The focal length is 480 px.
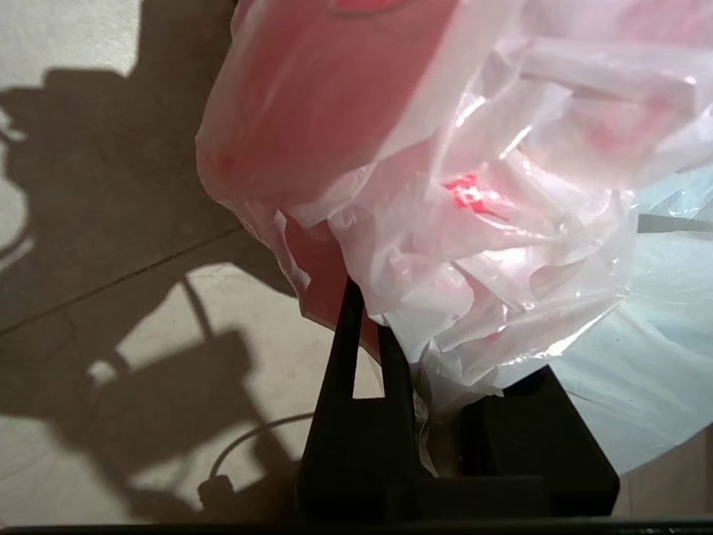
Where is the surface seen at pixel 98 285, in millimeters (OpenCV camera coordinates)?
(-184, 13, 348)

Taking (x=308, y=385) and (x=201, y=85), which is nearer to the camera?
(x=201, y=85)

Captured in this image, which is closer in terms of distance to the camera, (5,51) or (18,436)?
(5,51)

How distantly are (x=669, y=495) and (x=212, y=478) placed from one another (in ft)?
2.42

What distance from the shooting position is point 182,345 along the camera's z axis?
0.38m

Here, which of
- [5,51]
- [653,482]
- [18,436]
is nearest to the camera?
[5,51]

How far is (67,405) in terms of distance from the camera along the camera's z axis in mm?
362

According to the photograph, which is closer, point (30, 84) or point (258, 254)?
point (30, 84)

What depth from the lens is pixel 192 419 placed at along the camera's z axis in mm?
403

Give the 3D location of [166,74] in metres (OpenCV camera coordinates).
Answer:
(-0.127, -0.129, 0.328)

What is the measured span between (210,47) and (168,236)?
135mm

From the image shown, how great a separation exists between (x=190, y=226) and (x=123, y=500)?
0.24 m

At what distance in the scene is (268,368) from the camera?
1.365 feet

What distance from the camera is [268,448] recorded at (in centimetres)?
43.9

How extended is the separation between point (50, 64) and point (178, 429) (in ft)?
0.92

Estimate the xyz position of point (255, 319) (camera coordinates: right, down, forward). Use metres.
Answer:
(-0.083, 0.043, 0.399)

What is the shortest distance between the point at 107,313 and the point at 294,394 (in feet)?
0.55

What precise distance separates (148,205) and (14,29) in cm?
12.4

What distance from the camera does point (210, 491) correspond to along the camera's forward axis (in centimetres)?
42.9

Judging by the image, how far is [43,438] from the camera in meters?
0.36

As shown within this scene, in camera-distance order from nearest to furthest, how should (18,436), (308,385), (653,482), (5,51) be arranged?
(5,51) → (18,436) → (308,385) → (653,482)

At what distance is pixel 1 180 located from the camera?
0.31m

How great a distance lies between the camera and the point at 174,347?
380 mm
